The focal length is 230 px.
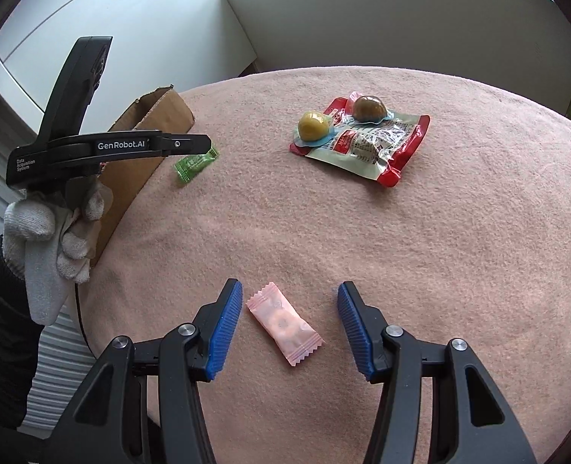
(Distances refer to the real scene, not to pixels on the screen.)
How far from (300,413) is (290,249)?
10.2 centimetres

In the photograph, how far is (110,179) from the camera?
0.209m

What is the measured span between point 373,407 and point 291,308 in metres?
0.075

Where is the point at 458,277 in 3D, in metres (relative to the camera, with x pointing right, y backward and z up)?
(0.098, -0.104, -0.026)

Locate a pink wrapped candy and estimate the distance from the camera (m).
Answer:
[284,323], 0.123 m

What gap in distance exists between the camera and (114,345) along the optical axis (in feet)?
0.193

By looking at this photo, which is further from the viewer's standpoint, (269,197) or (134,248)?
(134,248)

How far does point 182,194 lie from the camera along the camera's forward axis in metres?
0.216

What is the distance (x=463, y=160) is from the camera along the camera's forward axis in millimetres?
130

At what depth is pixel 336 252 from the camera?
13.8cm

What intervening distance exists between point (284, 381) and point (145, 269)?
157 millimetres

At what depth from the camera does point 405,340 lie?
6.7 cm

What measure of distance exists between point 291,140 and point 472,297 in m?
0.184

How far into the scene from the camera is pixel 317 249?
142mm

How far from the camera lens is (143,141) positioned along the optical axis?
0.122 metres

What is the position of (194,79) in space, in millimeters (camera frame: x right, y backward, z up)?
(-247, -496, 409)

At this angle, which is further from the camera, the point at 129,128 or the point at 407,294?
the point at 129,128

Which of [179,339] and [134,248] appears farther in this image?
[134,248]
